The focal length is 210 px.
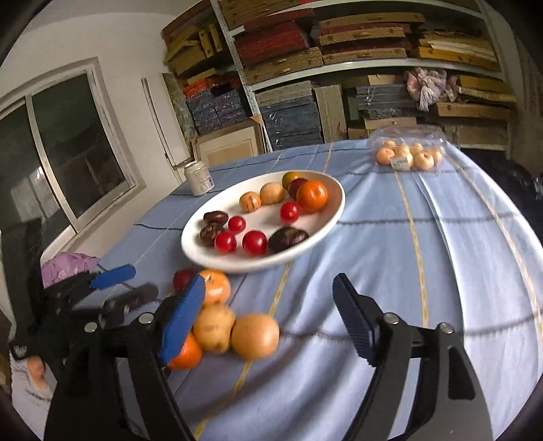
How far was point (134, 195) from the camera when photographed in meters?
1.240

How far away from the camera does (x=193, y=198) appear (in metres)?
0.549

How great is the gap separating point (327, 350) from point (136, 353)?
14.5cm

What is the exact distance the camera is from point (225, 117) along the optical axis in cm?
147.0

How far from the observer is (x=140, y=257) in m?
0.370

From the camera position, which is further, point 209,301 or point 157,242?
point 157,242

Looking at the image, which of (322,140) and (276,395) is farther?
(322,140)

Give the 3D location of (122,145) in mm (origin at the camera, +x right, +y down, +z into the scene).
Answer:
(-1037, -554, 1141)

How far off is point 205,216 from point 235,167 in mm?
376

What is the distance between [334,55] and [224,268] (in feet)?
4.275

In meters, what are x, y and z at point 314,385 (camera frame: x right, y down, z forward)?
(0.035, 0.125, 0.122)

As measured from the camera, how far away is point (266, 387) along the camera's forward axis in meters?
0.129

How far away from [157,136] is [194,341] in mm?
1616

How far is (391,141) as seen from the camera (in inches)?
14.91

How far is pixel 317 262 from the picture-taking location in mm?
232

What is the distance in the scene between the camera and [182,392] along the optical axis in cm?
13.5

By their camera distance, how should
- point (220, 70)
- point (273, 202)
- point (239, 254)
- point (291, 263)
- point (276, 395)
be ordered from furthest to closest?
point (220, 70) → point (273, 202) → point (239, 254) → point (291, 263) → point (276, 395)

